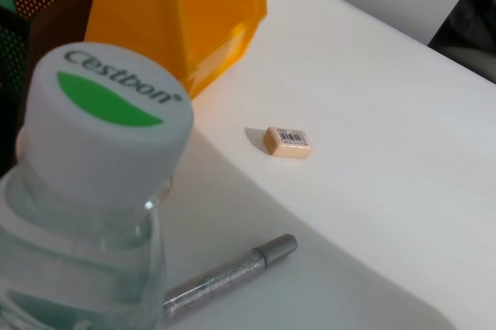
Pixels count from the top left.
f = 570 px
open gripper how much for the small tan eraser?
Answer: 0.8 in
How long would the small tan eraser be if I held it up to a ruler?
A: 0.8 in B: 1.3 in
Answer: B
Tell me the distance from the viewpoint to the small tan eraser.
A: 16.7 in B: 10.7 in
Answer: A
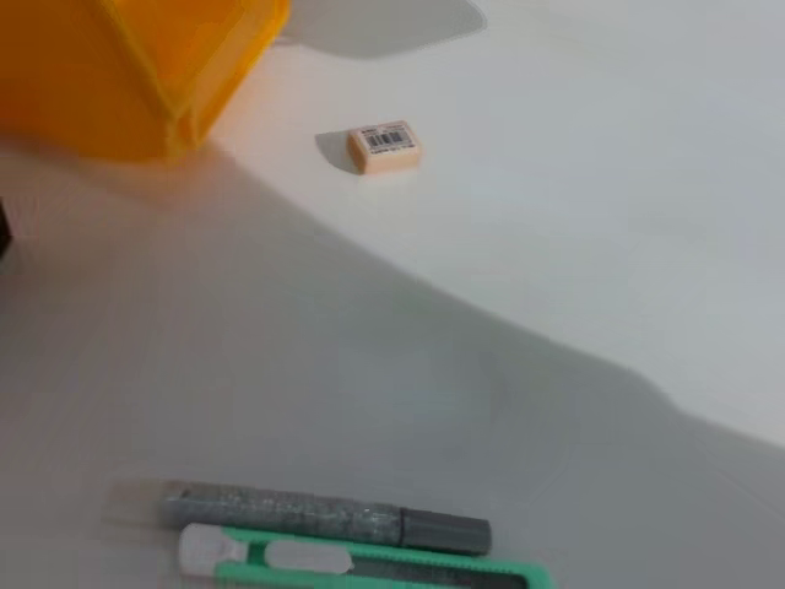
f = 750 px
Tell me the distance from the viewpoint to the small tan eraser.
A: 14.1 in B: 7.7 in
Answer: A
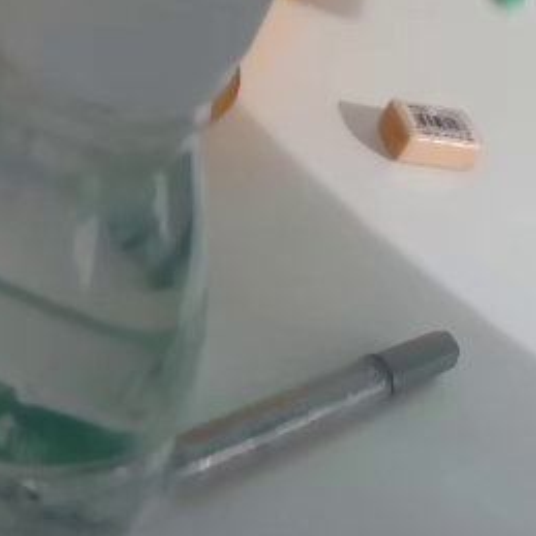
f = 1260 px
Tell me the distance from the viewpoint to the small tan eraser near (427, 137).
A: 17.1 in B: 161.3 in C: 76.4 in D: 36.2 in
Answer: A
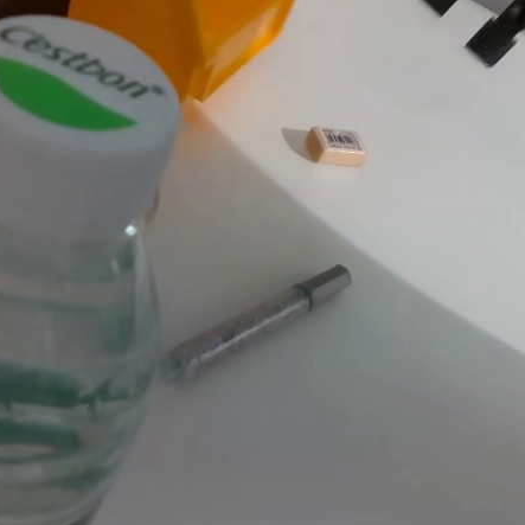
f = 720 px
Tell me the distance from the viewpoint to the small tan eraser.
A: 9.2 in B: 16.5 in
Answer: B
